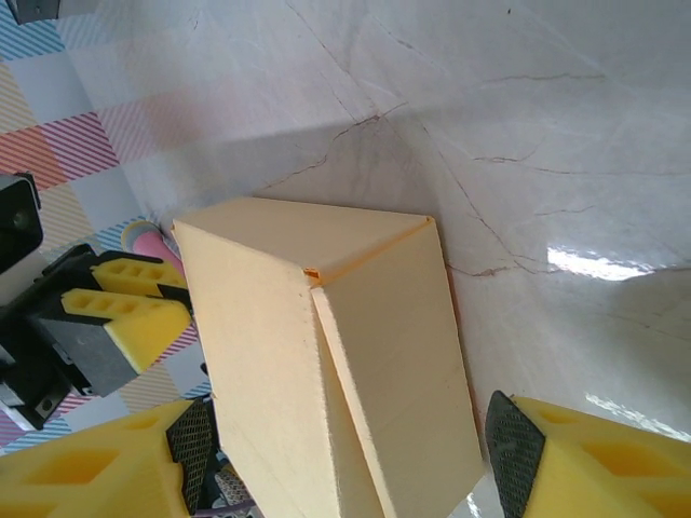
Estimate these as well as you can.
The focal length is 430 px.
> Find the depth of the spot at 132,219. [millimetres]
711
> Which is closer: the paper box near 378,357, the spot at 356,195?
paper box near 378,357
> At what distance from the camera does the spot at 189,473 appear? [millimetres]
83
